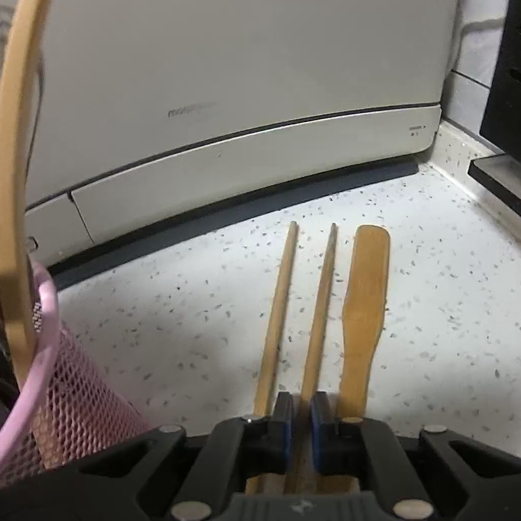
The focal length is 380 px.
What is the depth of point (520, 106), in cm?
16.7
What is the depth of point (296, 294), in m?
0.22
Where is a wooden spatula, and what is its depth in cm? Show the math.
Location: (363, 308)
Opposite edges: (342, 319), (382, 324)
Size in pixels = √((382 − 342)² + (324 − 319)²) = 40 px
Actual size ≈ 2.2 cm
Depth = focal length × actual size / size in pixels = 380 × 2.2 / 40 = 20.9 cm
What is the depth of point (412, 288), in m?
0.22
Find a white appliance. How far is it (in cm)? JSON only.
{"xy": [192, 89], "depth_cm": 17.6}
